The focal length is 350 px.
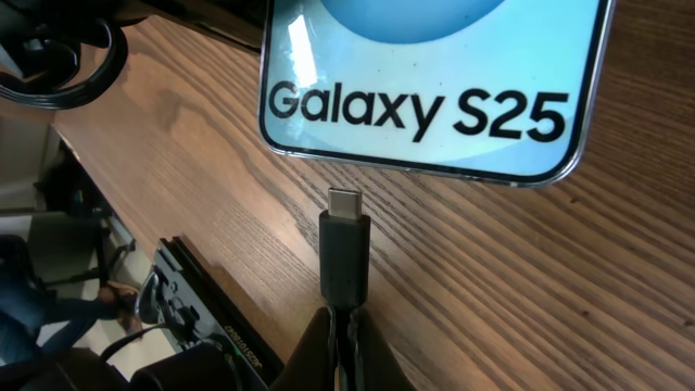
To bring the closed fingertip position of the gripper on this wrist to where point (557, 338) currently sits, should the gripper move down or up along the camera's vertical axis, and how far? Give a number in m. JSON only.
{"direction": "down", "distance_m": 0.035}

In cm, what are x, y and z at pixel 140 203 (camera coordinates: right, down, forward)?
(-23.1, 1.1, 39.8)

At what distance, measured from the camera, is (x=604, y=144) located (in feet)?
0.513

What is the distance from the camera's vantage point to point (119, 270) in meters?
1.920

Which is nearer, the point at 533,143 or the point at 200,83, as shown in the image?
the point at 533,143

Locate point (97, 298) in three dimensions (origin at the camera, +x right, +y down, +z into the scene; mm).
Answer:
(-1232, 518, 1740)

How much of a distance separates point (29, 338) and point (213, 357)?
196.7 centimetres

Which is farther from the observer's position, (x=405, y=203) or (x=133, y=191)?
(x=133, y=191)

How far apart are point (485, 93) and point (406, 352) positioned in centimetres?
18.7

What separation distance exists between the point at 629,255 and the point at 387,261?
0.120m

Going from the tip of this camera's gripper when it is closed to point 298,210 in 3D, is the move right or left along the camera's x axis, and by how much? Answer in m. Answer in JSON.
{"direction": "left", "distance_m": 0.034}

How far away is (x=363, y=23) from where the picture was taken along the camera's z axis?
7.5cm

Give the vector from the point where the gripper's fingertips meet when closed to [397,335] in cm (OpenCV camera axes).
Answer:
(3.3, 5.2, 12.2)

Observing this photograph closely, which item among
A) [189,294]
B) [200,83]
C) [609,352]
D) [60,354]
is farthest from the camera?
[200,83]

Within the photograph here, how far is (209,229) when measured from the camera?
325 mm

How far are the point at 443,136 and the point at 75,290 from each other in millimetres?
2493

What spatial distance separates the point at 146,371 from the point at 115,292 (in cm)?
192.1

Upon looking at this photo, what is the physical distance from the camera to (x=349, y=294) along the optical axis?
0.294 ft

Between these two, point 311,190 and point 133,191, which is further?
point 133,191

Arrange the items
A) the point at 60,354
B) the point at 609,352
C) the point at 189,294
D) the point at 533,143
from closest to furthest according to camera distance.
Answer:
the point at 533,143 < the point at 609,352 < the point at 60,354 < the point at 189,294

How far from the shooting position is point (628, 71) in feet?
0.496

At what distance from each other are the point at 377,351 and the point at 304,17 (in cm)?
7.4

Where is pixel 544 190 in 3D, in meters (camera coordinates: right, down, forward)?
(0.097, -0.002, 0.170)

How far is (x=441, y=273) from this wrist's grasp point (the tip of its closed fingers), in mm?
120

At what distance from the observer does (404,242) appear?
0.701 feet

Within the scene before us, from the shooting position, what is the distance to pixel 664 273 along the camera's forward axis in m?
0.146

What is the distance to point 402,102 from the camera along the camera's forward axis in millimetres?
73
